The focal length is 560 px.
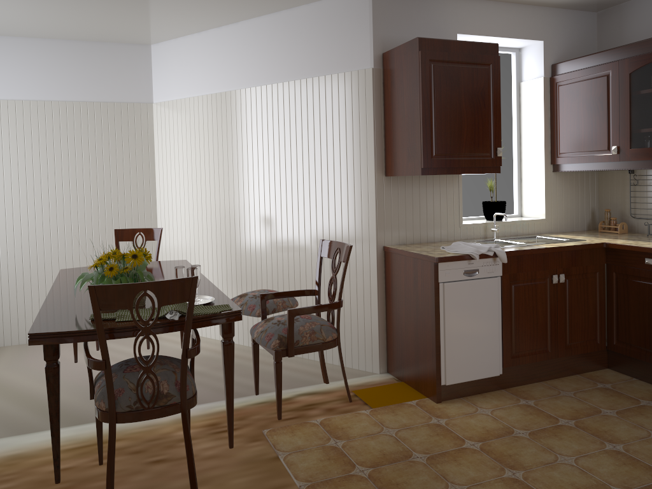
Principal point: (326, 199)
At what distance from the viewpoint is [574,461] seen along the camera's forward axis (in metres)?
2.43

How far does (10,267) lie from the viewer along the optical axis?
4.47 meters

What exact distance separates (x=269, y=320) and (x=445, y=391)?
45.5 inches

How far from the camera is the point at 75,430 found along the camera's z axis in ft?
9.52

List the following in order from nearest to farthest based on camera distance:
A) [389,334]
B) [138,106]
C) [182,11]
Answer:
[389,334] → [182,11] → [138,106]

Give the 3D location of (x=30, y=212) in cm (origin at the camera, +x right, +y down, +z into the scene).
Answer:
(-237, 10, 452)

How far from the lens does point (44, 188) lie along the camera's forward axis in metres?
4.55

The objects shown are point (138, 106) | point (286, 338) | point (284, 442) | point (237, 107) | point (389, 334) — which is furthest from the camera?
point (138, 106)

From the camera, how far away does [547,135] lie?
4.07m

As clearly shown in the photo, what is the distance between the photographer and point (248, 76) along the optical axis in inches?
165

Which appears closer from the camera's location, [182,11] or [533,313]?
[533,313]

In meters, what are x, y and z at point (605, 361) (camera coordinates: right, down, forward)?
(1.77, 1.03, 3.56)

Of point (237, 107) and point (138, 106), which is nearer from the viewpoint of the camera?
point (237, 107)

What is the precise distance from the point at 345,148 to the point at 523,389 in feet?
5.93

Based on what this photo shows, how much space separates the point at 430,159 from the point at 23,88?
334 cm

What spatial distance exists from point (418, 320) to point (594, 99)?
189 centimetres

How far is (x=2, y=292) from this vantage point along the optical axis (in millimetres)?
4458

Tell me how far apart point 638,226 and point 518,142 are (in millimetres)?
1016

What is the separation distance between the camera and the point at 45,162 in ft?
14.9

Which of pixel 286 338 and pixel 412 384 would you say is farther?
pixel 412 384

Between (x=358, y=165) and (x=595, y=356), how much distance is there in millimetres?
1909

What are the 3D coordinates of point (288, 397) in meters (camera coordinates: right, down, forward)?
(-0.22, 1.15, 3.26)

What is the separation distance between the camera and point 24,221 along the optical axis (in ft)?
14.8
